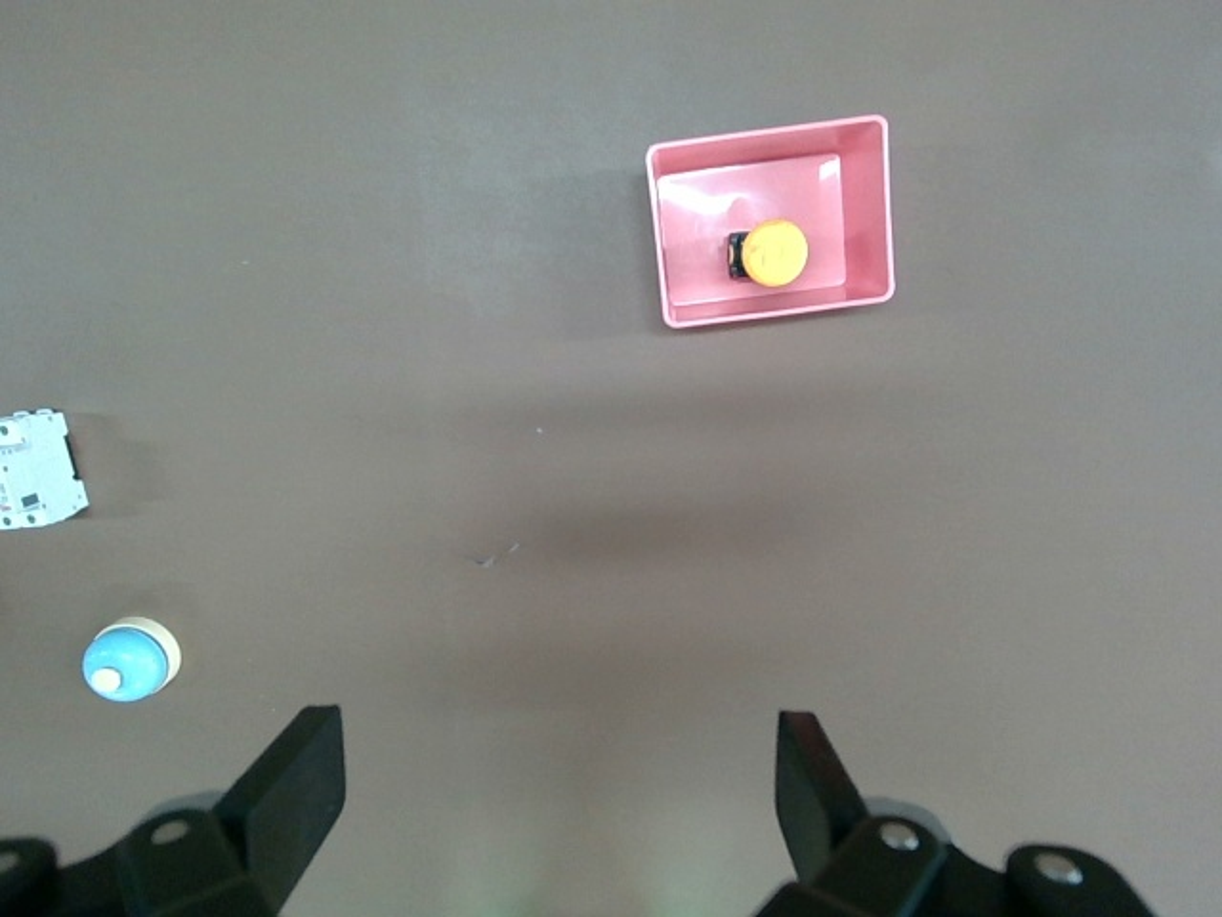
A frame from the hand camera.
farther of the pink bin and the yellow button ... the pink bin
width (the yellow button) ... 0.040 m
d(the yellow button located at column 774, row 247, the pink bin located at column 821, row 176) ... 0.107 m
